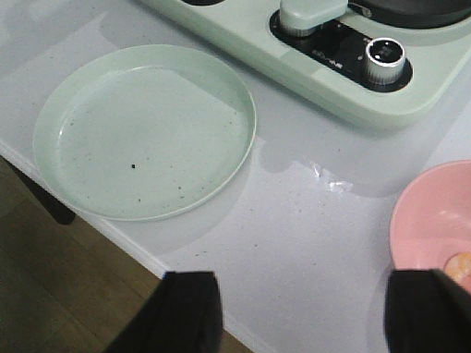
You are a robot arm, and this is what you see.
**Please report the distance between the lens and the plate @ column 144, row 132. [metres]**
Approximately 0.403m

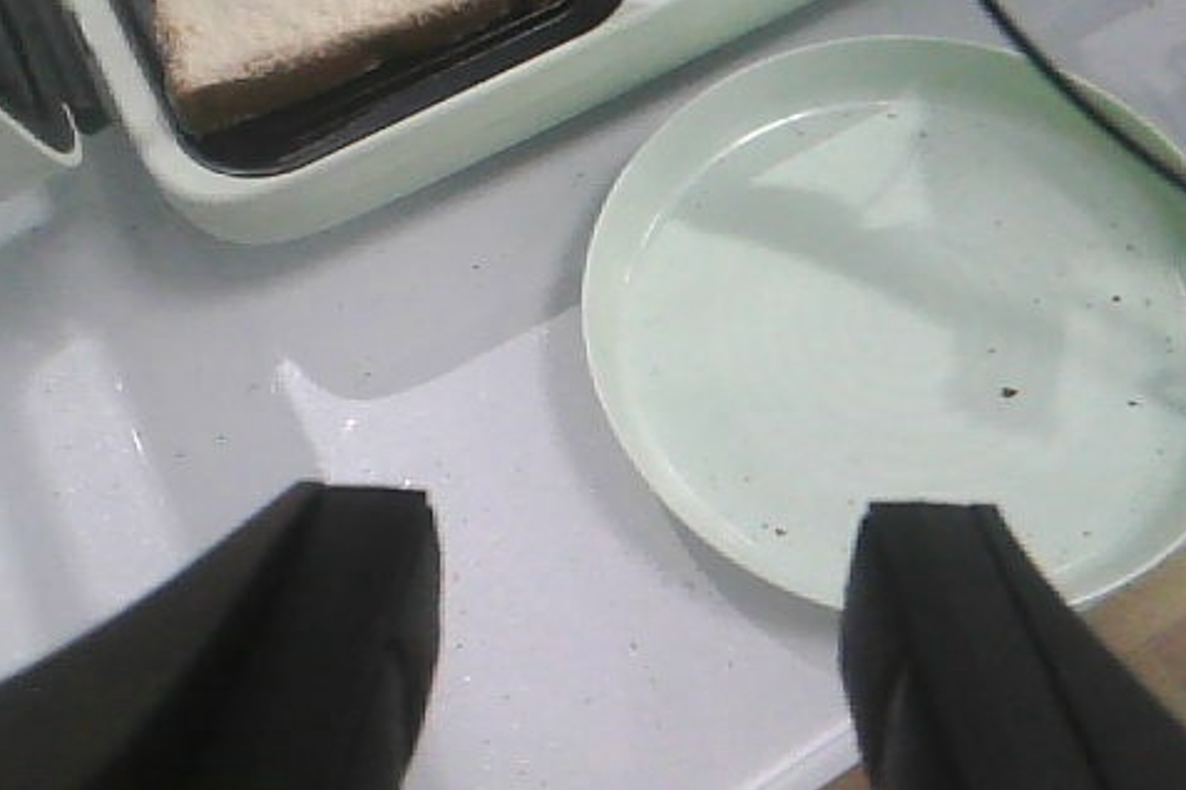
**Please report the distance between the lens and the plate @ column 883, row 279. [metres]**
Approximately 0.360m

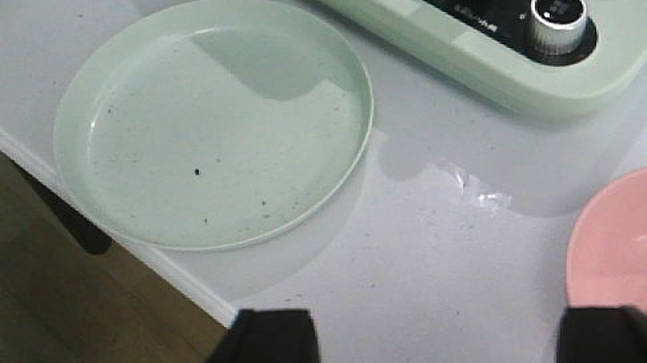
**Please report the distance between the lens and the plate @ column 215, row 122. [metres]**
Approximately 0.407m

